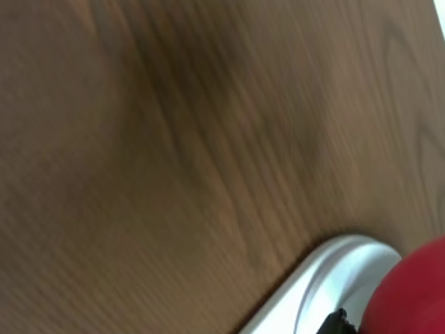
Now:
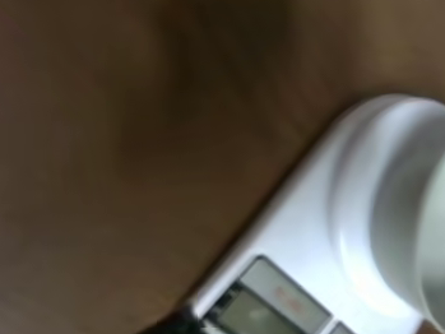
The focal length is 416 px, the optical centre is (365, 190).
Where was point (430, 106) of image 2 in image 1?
[379, 249]
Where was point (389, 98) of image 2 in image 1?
[350, 239]
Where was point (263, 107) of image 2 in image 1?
[257, 243]
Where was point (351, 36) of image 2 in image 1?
[327, 189]
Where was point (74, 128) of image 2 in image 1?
[125, 260]
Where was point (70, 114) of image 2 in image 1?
[125, 250]
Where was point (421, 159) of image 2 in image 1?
[370, 295]
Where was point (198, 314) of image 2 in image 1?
out of view
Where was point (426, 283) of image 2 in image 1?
out of view
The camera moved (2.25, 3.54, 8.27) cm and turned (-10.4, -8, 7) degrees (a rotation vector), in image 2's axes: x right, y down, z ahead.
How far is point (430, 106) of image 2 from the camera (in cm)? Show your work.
In image 1: (379, 249)
Lens distortion: small
Corrected for the turn = (379, 249) rotated by (10.4, 8, -7) degrees = (440, 168)
Disparity in y = 168 − 106 = 62 px
Pixels from centre = 168 − 190 = -22 px
Depth = (focal length × move down − pixels from centre × move ahead) ÷ disparity = (416 × 3.54 − (-22) × 8.27) ÷ 62 = (1472.64 − (-181.94)) ÷ 62 = 1654.58 ÷ 62 = 26.7 cm
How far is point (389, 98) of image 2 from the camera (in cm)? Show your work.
In image 1: (350, 239)
Lens distortion: small
Corrected for the turn = (350, 239) rotated by (10.4, 8, -7) degrees = (410, 161)
Disparity in y = 161 − 98 = 63 px
Pixels from centre = 161 − 190 = -29 px
Depth = (focal length × move down − pixels from centre × move ahead) ÷ disparity = (416 × 3.54 − (-29) × 8.27) ÷ 63 = (1472.64 − (-239.83)) ÷ 63 = 1712.47 ÷ 63 = 27.2 cm
